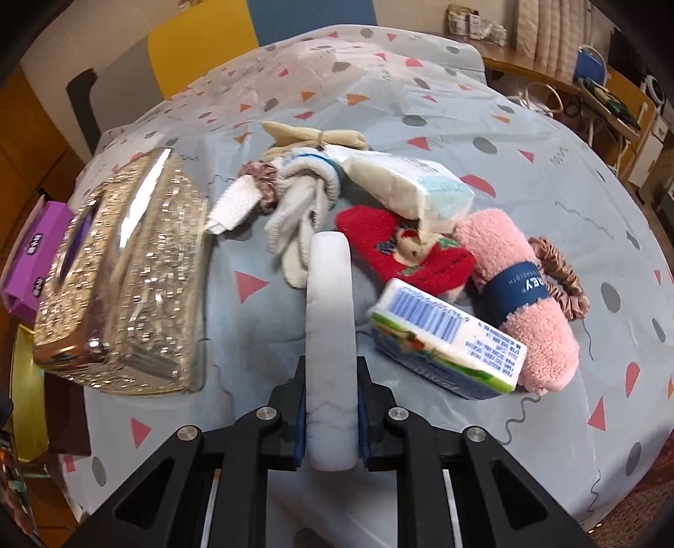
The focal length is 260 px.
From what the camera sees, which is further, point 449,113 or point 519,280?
point 449,113

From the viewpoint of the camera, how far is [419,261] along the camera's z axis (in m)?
0.15

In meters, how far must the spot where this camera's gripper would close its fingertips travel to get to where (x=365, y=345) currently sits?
0.04

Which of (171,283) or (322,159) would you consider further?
(322,159)

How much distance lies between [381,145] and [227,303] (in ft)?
0.73

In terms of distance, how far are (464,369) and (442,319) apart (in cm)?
2.4

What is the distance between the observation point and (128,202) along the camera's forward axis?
11.5 centimetres

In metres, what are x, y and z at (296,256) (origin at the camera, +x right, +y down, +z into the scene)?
(-0.025, -0.027, 0.184)

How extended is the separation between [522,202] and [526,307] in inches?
5.65

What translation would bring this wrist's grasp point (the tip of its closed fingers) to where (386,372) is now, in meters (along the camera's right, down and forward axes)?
(0.032, 0.011, 0.019)

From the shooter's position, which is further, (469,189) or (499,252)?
(469,189)

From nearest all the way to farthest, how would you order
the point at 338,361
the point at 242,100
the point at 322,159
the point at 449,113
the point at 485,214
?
the point at 338,361
the point at 485,214
the point at 322,159
the point at 449,113
the point at 242,100

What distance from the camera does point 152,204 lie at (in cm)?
13.0

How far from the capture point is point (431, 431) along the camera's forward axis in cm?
6.6

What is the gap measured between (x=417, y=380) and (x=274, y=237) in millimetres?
133

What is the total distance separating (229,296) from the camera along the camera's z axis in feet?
0.60

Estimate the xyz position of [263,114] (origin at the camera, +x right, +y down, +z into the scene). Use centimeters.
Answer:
(-10.9, -29.2, 33.8)

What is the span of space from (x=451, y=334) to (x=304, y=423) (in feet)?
0.23

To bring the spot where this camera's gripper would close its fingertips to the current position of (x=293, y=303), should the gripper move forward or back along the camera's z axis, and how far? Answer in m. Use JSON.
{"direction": "forward", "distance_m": 0.048}

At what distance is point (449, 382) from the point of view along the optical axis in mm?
115

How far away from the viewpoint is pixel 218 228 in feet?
0.62

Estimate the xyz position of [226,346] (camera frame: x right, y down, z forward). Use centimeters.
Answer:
(-7.3, 3.7, 16.8)

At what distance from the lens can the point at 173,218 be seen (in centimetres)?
15.1

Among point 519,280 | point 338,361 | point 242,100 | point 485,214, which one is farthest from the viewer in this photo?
point 242,100

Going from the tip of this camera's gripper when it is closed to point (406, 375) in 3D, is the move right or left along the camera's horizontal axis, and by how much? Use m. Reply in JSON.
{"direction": "right", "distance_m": 0.044}

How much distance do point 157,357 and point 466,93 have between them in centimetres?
53.4

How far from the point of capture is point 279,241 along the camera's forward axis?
17.8 centimetres
